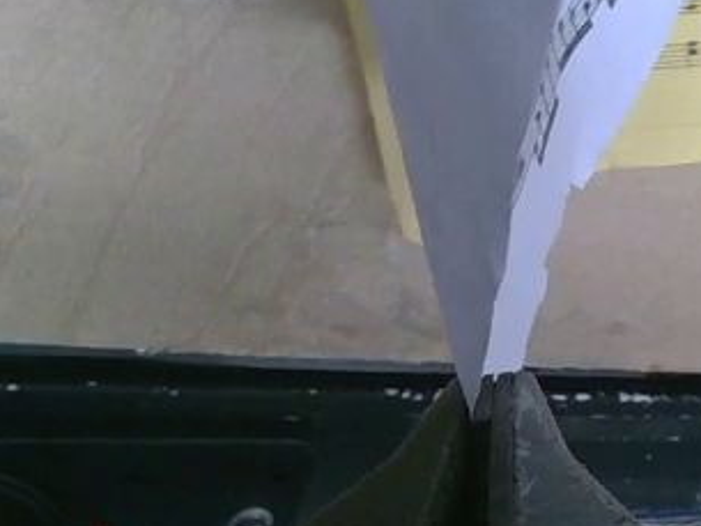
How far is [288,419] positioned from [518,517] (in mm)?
222

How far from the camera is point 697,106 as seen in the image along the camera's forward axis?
0.262 meters

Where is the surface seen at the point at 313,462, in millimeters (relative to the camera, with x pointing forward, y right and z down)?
(317, -10, 62)

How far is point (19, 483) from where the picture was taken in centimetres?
28.4

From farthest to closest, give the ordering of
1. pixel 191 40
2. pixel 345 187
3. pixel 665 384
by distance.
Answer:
1. pixel 665 384
2. pixel 345 187
3. pixel 191 40

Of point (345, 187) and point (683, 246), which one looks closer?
point (345, 187)

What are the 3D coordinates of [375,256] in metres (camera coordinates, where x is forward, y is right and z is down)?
(0.280, 0.008, -0.002)

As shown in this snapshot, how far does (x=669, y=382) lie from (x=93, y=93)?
0.710ft

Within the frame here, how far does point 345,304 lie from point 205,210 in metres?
0.052

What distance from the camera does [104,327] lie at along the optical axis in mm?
277

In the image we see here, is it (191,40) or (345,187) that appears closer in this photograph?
(191,40)

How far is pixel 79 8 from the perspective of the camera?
223 millimetres

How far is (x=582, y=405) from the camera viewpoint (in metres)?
0.332

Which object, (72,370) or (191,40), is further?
(72,370)

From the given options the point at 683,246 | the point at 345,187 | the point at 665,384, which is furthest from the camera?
the point at 665,384

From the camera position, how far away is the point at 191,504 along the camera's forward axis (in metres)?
0.317

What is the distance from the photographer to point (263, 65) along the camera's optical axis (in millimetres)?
238

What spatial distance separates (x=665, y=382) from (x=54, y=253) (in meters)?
0.205

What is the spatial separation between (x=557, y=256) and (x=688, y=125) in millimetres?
56

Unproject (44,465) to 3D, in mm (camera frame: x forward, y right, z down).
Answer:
(290, -80, 54)

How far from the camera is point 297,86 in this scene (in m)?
0.243

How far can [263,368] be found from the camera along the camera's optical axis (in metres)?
0.297

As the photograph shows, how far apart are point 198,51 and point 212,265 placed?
0.062 metres
